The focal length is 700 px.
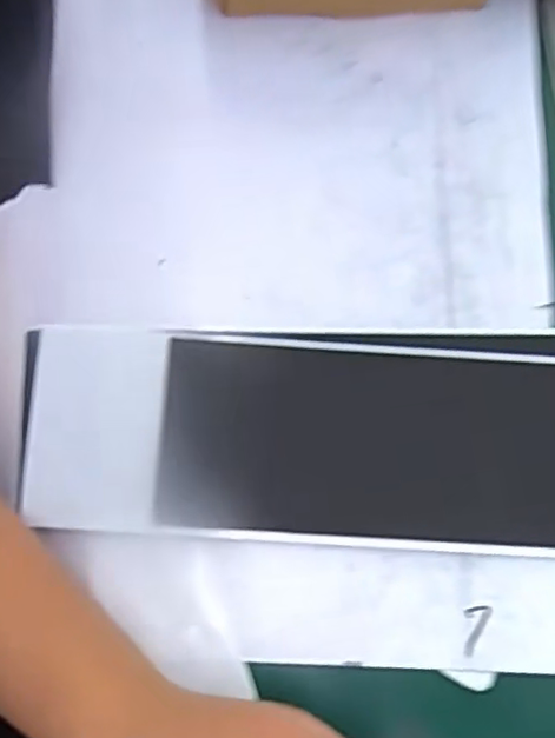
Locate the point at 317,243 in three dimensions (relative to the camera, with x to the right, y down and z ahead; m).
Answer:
(0.023, -0.073, 0.405)

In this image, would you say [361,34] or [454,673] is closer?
[454,673]

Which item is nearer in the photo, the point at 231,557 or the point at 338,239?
the point at 231,557

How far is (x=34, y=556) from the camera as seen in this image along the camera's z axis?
12.68 inches

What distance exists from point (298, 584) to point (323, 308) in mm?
149

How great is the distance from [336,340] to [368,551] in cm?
11.4

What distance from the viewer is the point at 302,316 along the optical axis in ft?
1.29

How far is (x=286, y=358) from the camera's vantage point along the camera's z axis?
38.8cm

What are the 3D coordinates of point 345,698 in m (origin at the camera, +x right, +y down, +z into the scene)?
(0.034, 0.167, 0.362)

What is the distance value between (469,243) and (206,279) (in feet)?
0.51

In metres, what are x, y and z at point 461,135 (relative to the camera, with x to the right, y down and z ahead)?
(0.111, -0.142, 0.427)

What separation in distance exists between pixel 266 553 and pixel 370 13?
0.33 meters

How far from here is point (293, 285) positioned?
39.9 cm

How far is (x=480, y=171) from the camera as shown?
0.42m

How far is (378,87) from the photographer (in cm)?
42.9

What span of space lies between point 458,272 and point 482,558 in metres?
0.16

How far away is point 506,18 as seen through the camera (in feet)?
1.47

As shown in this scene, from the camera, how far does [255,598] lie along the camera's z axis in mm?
365

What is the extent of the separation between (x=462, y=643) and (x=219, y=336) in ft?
0.67

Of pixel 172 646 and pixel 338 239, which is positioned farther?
pixel 338 239

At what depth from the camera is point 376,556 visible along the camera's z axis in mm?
371
